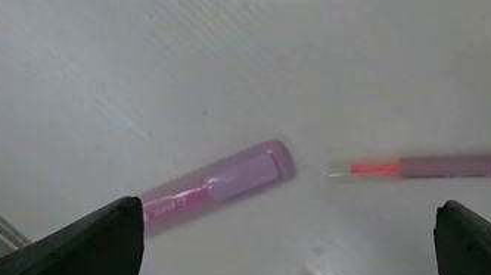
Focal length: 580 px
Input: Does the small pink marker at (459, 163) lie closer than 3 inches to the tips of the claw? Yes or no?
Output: No.
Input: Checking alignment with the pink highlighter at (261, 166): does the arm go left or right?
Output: Left, as far as I can tell.
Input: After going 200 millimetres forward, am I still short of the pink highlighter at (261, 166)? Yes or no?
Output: No.
